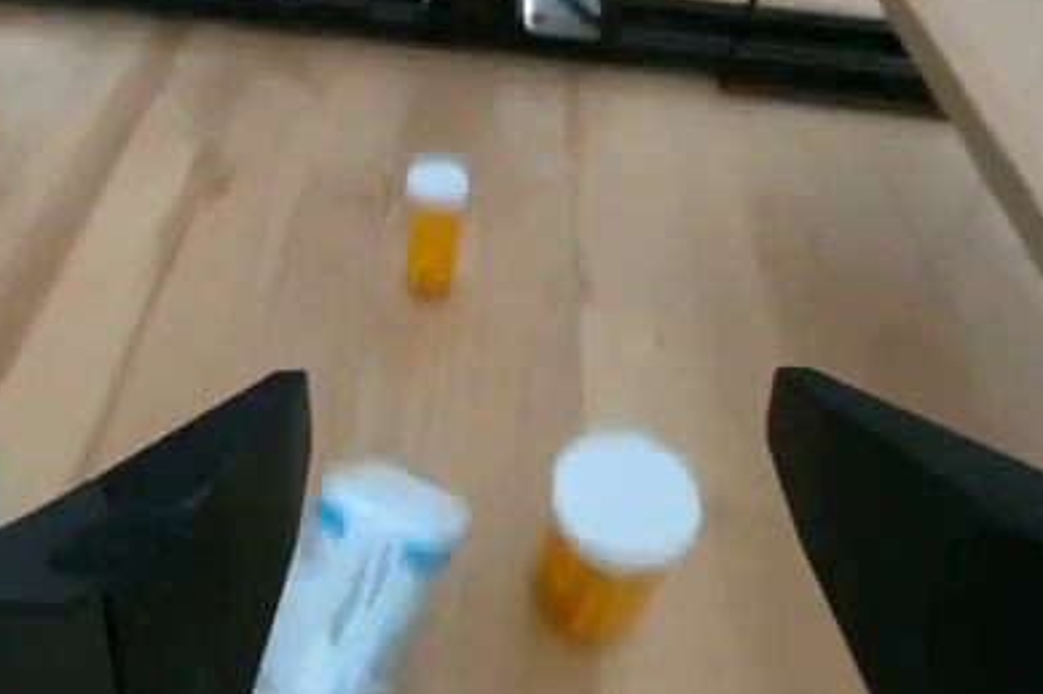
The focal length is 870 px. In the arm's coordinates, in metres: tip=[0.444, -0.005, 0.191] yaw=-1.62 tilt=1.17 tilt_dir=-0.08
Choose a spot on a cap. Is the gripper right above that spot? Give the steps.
Cap: pixel (626, 499)
Spot straight below the gripper: below the picture
Gap right in the picture ~ 0.051 m
Gap up in the picture ~ 0.070 m
Picture right, in the arm's axes = (cos(yaw), sin(yaw)) = (cos(-1.62), sin(-1.62)) = (-0.049, -0.999)
Picture up, in the arm's axes = (-sin(yaw), cos(yaw)) = (0.999, -0.049)
Move = gap right * picture right + gap up * picture up = 0.051 * (-0.049, -0.999) + 0.070 * (0.999, -0.049) = (0.067, -0.054) m
New position = tip + move = (0.444, -0.005) + (0.067, -0.054) = (0.511, -0.059) m
Length of the move = sqrt(0.067**2 + (-0.054)**2) = 0.086 m
Lined up (within 0.02 m)? 0.086 >= 0.02, so no
